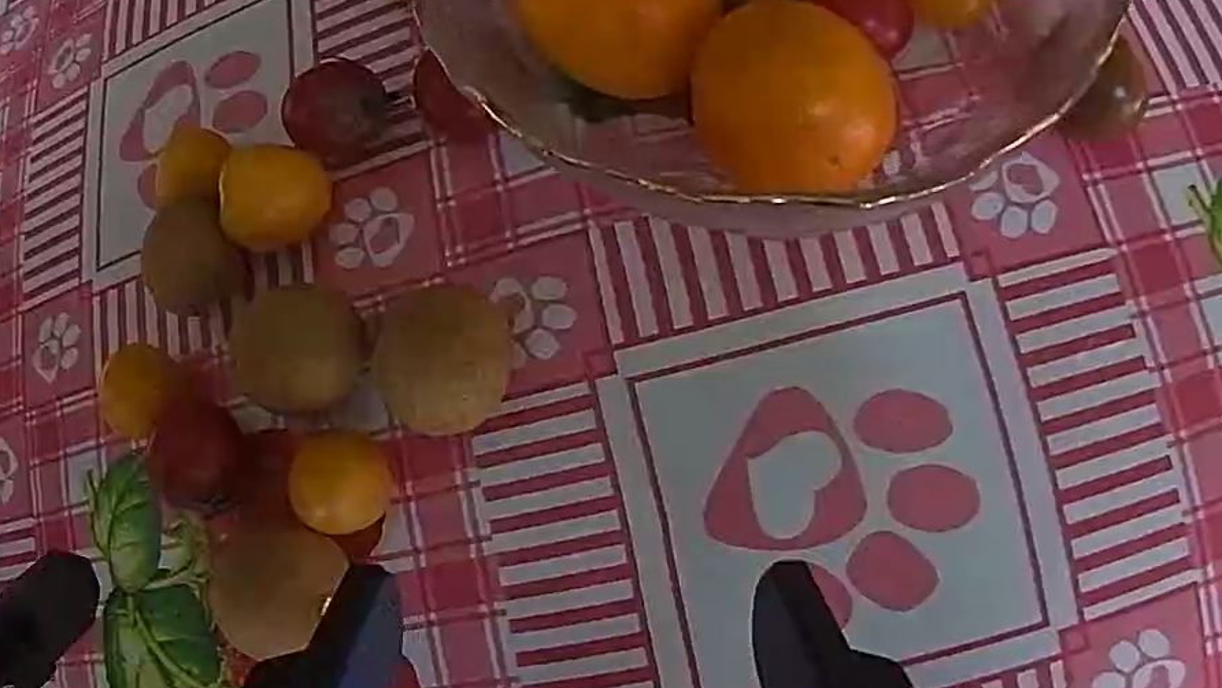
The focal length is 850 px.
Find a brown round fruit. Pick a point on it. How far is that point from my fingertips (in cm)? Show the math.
Where the fingertips would meet: at (581, 603), depth ≈ 12.9 cm
Brown round fruit: at (445, 343), depth ≈ 14.2 cm
Ahead = object depth - fingertip depth = 14.2 - 12.9 = 1.3 cm
Right of the fingertips ≈ -2.3 cm
Down from the fingertips ≈ -4.1 cm
Distance = √(ahead² + right² + down²) = √(1.3² + (-2.3)² + (-4.1)²) = 4.9 cm
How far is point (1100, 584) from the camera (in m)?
0.13
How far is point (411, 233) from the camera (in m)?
0.17
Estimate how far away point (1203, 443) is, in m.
0.12
